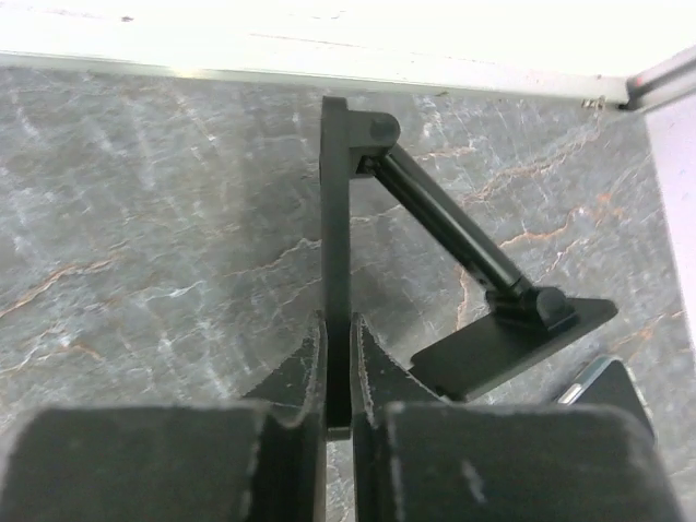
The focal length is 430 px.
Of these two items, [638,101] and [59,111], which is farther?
[638,101]

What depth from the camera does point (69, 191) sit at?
0.554 ft

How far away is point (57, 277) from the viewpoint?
6.43 inches

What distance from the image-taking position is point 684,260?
343 millimetres

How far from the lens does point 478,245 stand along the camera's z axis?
0.545ft

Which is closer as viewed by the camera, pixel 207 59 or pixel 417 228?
pixel 207 59

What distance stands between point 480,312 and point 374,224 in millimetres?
82

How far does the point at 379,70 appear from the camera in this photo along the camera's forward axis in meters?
0.25

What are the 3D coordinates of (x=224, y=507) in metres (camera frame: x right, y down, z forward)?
(-0.009, 0.018, 0.030)

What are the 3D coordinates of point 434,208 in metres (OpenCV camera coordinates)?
(0.034, -0.021, 0.167)

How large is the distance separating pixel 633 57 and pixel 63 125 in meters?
0.38

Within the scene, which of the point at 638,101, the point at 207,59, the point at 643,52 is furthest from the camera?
the point at 638,101

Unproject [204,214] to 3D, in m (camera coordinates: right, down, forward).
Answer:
(-0.064, -0.021, 0.190)

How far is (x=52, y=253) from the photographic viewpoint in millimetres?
164

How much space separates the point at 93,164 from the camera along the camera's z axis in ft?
0.57

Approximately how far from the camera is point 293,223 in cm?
20.6

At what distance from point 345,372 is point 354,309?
0.326 feet

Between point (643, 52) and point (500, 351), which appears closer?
point (500, 351)

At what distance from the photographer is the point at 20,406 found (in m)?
0.15

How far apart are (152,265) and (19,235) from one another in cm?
4.8

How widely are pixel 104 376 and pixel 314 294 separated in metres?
0.09

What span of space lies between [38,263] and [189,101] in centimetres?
9.3

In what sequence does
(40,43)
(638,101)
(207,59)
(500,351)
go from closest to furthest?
(500,351) → (40,43) → (207,59) → (638,101)
